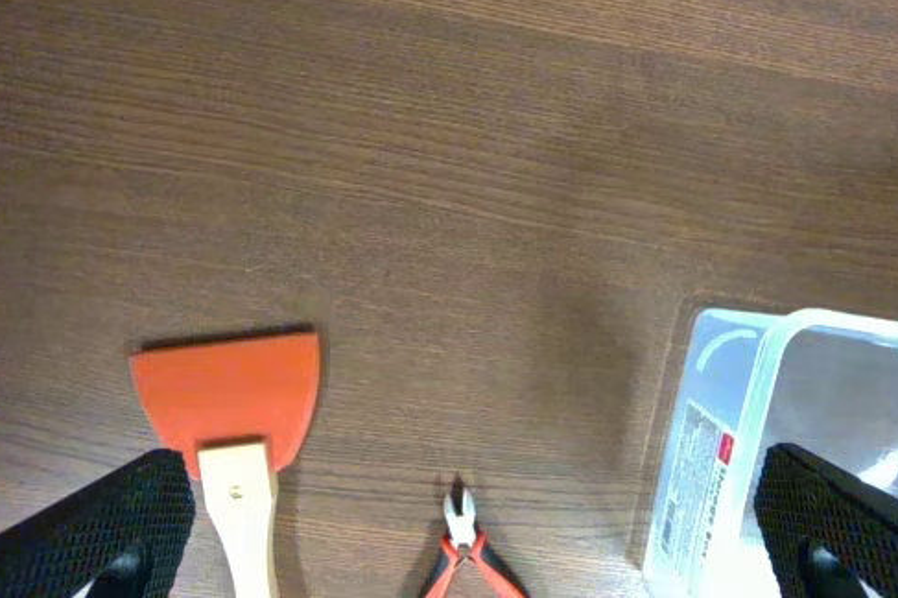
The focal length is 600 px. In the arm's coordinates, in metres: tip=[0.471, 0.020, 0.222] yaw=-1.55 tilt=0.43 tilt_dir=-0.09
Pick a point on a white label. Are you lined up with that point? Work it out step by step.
White label: at (699, 471)
Going straight down, the gripper lands at: (454, 316)
Error right in the image ~ 0.115 m
Error up in the image ~ -0.065 m
Image right, in the arm's axes = (cos(yaw), sin(yaw)) = (cos(-1.55), sin(-1.55)) = (0.021, -1.000)
Image up, in the arm's axes = (-sin(yaw), cos(yaw)) = (1.000, 0.021)
Move = error right * image right + error up * image up = 0.115 * (0.021, -1.000) + (-0.065) * (1.000, 0.021) = (-0.063, -0.116) m
Target = tip + move = (0.471, 0.020) + (-0.063, -0.116) = (0.408, -0.096) m
Length of the move = sqrt((-0.063)**2 + (-0.116)**2) = 0.132 m
Lined up (within 0.02 m)? 0.132 >= 0.02, so no
